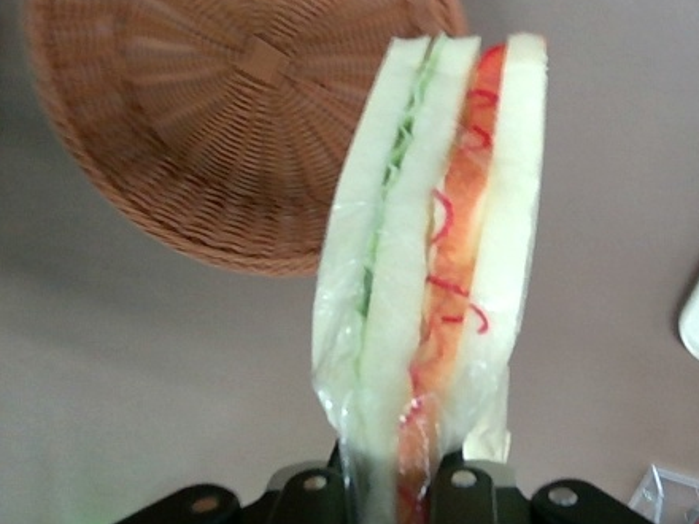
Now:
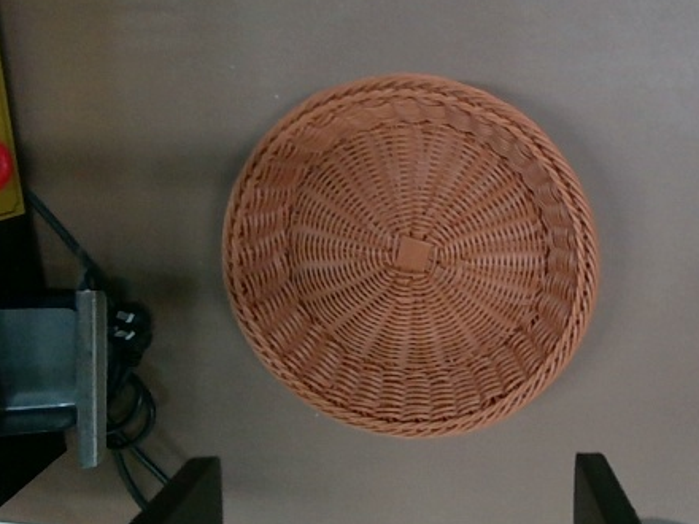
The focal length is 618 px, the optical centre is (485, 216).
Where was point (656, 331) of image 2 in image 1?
hidden
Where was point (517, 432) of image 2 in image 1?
hidden
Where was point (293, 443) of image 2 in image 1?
[96, 243]
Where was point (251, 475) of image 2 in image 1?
[45, 265]
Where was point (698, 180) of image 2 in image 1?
[609, 73]
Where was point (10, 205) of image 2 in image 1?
out of view
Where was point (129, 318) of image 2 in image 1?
out of view
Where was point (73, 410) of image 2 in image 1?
out of view
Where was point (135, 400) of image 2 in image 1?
out of view
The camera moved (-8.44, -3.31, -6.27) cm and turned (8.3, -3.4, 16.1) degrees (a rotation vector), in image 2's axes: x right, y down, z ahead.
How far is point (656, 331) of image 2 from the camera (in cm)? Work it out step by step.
In image 1: hidden, so can't triangulate
Estimated depth ≈ 54.1 cm
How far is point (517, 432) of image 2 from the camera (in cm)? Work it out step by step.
In image 1: hidden, so can't triangulate
Estimated depth ≈ 56.9 cm
